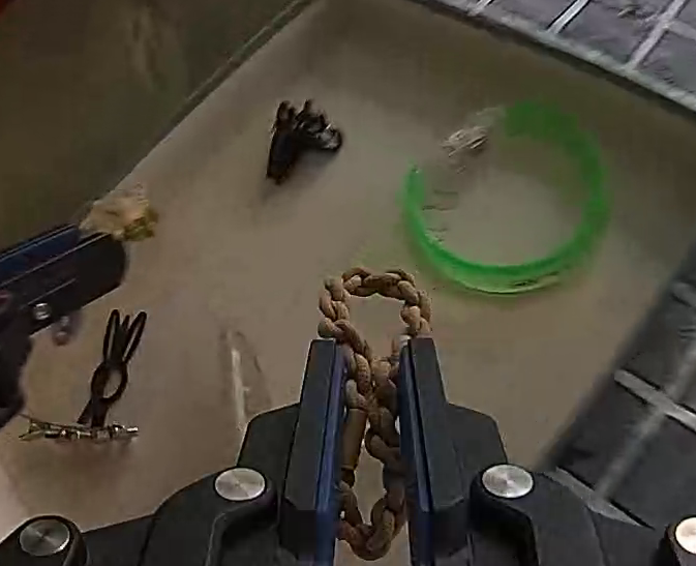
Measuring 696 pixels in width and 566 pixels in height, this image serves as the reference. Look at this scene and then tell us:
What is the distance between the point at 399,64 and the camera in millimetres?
277

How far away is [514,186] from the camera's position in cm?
23.7

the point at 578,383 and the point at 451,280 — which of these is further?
the point at 451,280

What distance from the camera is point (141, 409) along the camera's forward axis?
0.247 m

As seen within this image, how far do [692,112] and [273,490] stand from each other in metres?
0.192

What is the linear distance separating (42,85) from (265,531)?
58.6 cm

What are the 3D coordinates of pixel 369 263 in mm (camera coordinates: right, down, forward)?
(8, -7, 244)

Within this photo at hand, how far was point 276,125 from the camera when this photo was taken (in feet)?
0.901

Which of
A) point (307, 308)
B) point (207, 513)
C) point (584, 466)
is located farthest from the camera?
point (307, 308)

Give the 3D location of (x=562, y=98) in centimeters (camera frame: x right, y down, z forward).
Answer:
(8.3, -7.0, 23.0)

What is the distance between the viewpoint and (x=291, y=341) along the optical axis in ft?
0.788

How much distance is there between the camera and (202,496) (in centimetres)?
7.8

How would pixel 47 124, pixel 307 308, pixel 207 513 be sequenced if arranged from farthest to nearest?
1. pixel 47 124
2. pixel 307 308
3. pixel 207 513

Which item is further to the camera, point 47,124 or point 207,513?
point 47,124

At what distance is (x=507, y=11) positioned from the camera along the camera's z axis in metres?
0.285

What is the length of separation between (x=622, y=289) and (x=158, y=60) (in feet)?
1.466

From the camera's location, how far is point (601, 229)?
217 mm

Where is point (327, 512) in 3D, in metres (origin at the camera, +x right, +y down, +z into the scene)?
(-0.003, 0.030, 0.078)

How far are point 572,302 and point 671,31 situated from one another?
14.6 cm

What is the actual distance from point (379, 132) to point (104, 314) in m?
0.146

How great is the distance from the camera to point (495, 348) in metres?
0.215

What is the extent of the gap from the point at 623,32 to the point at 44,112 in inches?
19.42
